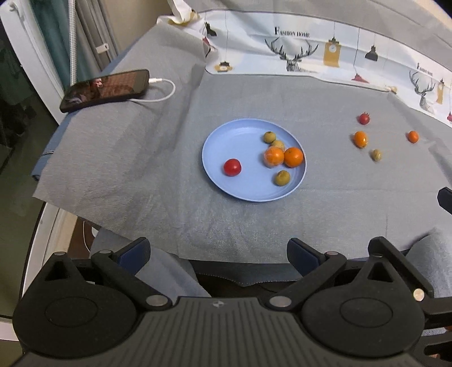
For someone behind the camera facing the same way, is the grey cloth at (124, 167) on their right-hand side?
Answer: no
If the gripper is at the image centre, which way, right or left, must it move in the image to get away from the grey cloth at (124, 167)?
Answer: right
